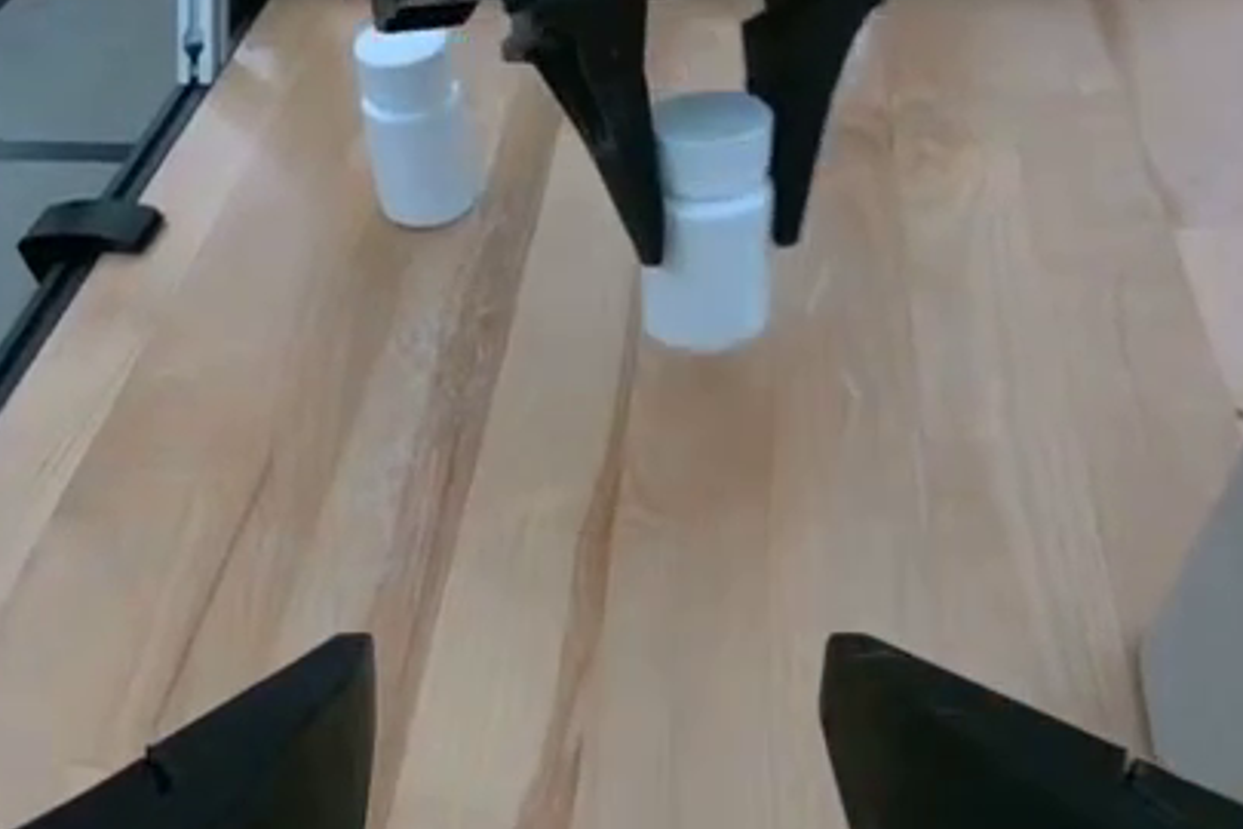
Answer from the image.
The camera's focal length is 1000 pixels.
the small white pill bottle real width: 3.0 centimeters
the small white pill bottle maximum length: 7.5 centimeters
